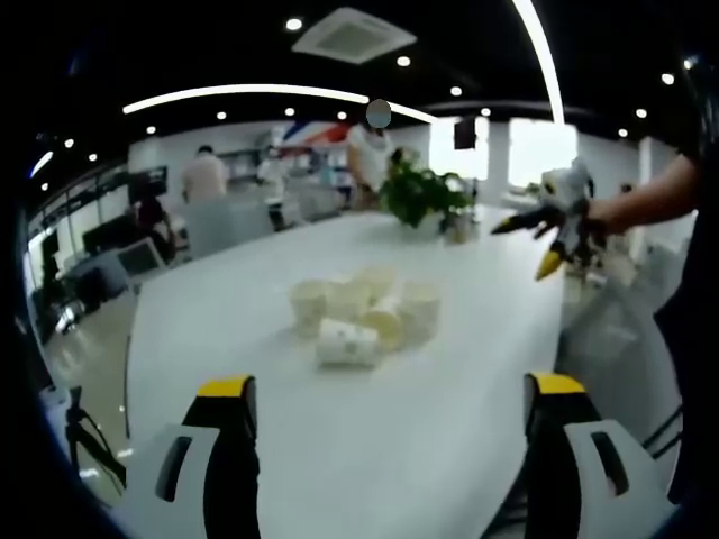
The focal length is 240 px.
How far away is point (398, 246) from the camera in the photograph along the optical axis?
86.9cm

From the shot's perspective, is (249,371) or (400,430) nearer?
(400,430)

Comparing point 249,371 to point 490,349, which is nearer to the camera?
point 249,371

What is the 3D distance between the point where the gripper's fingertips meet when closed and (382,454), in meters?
0.177

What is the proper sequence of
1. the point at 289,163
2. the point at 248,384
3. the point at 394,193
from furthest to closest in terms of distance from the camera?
the point at 289,163 → the point at 394,193 → the point at 248,384

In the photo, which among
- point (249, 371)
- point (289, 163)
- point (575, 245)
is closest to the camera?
point (575, 245)

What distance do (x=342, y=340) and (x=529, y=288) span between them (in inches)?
20.14

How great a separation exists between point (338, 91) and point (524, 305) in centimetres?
458.1

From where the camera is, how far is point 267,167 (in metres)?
3.701

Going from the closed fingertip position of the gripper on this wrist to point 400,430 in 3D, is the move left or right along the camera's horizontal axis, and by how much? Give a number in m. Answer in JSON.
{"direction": "right", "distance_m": 0.023}

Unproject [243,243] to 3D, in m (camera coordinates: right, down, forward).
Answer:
(-0.673, -0.157, 1.003)

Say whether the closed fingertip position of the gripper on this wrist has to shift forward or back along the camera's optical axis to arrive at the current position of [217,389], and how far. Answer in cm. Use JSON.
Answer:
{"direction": "back", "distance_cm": 4.8}

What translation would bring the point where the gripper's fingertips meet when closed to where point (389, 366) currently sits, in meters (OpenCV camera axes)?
(0.012, 0.089, 0.224)

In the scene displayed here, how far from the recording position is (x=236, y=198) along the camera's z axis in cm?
95.8

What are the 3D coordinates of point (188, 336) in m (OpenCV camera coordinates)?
(-0.426, 0.132, 0.381)

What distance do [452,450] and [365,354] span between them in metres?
0.179

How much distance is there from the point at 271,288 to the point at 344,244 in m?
0.393

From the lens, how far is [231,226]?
0.952m

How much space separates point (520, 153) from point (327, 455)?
577.1 centimetres

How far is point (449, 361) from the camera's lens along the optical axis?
0.353 meters

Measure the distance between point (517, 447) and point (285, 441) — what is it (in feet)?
0.920

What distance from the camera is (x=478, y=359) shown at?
348 mm

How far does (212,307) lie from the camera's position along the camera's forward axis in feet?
1.622

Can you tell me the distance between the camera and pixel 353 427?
250 mm

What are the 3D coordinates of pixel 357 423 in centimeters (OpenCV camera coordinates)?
(-3.1, 18.3, 25.5)

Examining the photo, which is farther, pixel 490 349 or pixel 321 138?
pixel 321 138

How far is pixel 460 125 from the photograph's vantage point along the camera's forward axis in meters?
1.981
